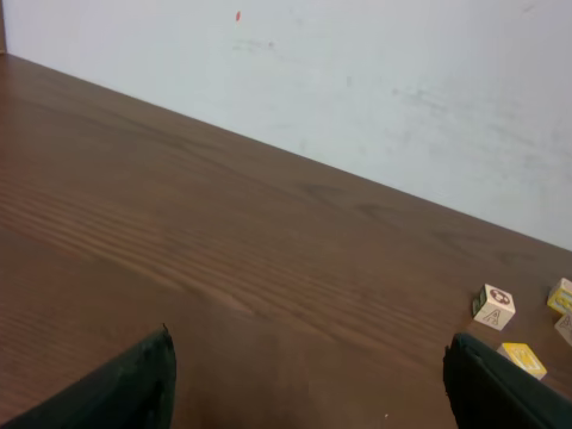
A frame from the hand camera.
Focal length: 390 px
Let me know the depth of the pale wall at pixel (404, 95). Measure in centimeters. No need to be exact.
approximately 53 centimeters
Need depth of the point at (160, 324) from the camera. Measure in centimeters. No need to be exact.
approximately 29 centimeters
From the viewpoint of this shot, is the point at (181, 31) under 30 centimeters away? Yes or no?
no
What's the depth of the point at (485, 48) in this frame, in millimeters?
approximately 484 millimeters
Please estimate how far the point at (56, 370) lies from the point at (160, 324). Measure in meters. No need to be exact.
approximately 0.07 meters
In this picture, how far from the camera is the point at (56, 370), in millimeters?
approximately 245 millimeters
